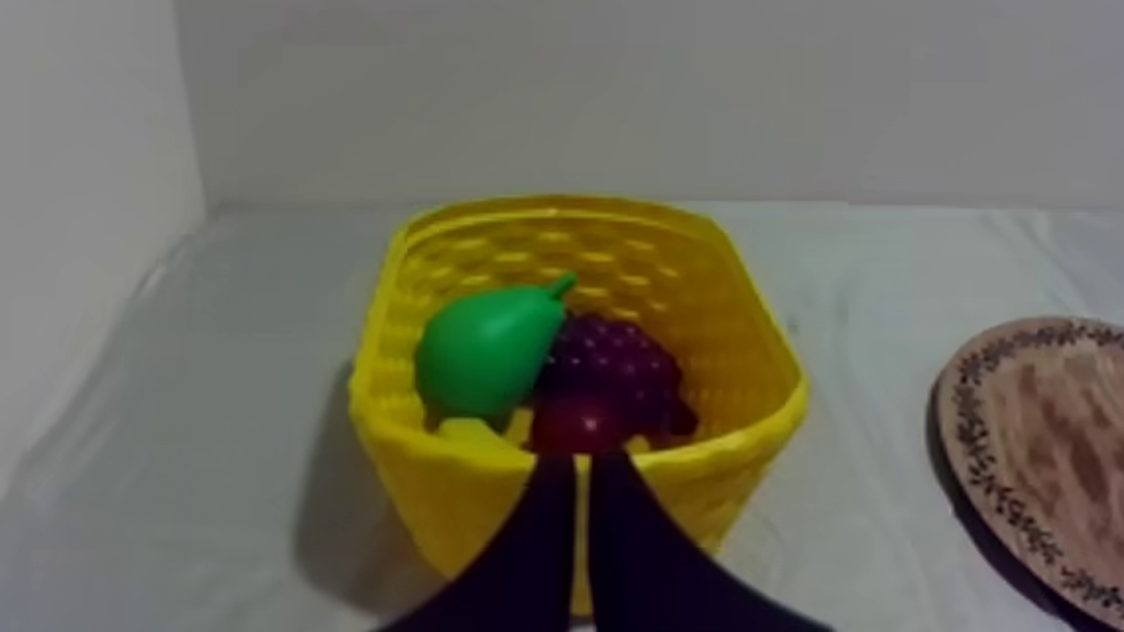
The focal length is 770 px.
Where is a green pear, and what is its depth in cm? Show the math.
Pixel: (483, 349)
Endpoints: (431, 315), (544, 362)
Apparent size = sqrt((544 - 431)**2 + (362 - 315)**2) = 122 px
True size ~ 6.3 cm
Distance from the camera = focal length * true size / apparent size = 770 * 6.3 / 122 = 39.8 cm
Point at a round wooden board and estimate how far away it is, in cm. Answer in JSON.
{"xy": [1085, 471], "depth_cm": 35.2}
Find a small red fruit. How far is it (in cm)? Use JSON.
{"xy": [583, 420], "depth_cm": 37.8}
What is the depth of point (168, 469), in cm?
39.7
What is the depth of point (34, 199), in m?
0.419
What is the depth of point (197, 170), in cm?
66.6
